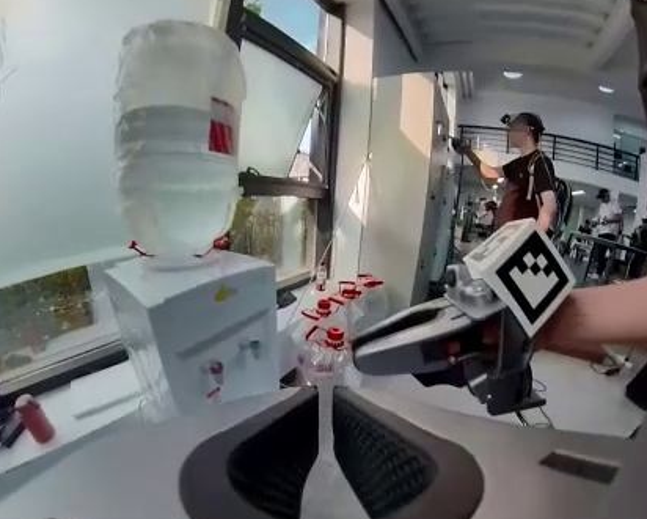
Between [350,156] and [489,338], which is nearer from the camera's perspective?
[489,338]

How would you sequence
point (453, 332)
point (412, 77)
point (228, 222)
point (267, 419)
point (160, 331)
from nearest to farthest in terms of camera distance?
point (267, 419) < point (453, 332) < point (160, 331) < point (228, 222) < point (412, 77)

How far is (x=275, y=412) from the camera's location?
3.12 inches

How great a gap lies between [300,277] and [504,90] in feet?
24.677

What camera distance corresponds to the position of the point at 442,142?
150.6cm

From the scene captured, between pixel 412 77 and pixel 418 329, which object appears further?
pixel 412 77

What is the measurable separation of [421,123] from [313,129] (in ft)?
2.554

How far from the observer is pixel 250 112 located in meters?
1.181

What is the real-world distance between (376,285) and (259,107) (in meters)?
1.276

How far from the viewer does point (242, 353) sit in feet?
1.682

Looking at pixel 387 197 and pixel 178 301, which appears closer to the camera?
pixel 178 301

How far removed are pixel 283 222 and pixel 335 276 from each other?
1.874 ft

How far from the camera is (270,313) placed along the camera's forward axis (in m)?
0.575

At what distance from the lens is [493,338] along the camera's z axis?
0.171 m

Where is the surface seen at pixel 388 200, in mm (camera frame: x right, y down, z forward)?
(430, -393, 1523)

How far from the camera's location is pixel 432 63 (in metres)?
2.108

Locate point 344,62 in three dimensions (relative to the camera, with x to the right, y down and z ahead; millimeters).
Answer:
(153, -1471, 1487)

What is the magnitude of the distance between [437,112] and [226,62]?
55.58 inches

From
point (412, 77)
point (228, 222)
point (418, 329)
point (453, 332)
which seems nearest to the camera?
point (453, 332)

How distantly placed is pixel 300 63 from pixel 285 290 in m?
1.462

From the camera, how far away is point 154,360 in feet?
1.144

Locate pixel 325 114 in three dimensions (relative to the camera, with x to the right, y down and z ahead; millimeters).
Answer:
(15, -1060, 1588)

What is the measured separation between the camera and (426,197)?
1.386m
